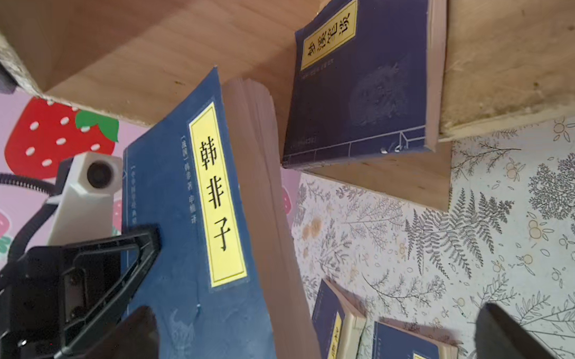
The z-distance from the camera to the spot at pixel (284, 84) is 340 millimetres.
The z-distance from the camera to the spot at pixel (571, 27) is 121 millimetres.
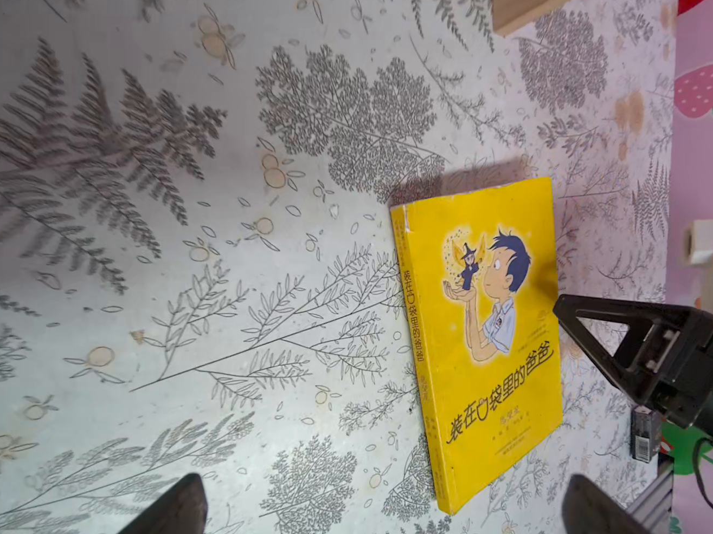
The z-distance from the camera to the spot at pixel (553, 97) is 319 millimetres.
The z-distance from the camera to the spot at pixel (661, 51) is 432 millimetres.
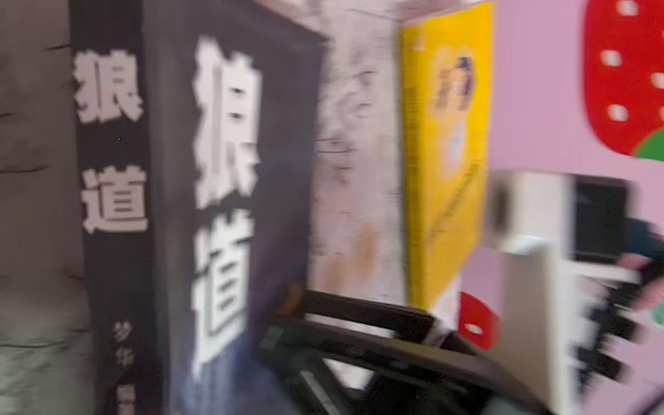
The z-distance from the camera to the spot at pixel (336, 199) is 256 millimetres.
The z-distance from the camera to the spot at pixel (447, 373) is 163 millimetres.
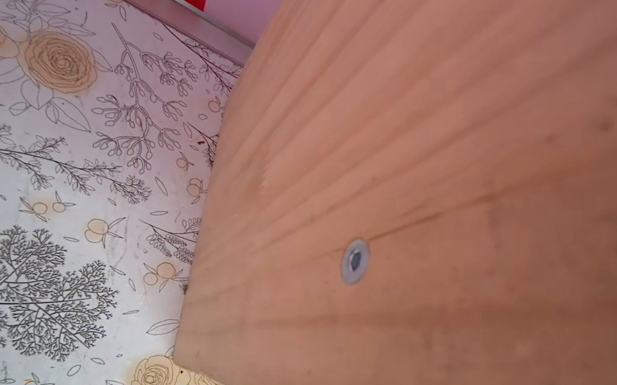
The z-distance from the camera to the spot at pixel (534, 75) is 54 millimetres.
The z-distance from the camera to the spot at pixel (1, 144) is 236 millimetres.
